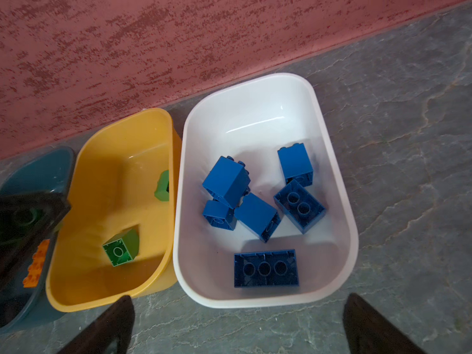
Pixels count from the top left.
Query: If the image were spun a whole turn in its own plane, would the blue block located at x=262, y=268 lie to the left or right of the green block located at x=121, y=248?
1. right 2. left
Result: 1
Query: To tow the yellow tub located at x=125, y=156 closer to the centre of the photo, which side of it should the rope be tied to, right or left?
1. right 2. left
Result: 1
